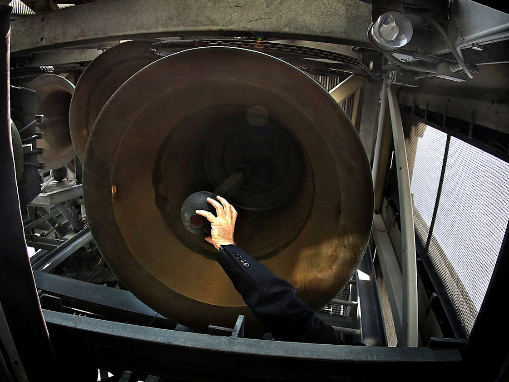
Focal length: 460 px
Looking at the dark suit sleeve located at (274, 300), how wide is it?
0.15 m.
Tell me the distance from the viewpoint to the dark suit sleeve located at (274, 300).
1.43 m.
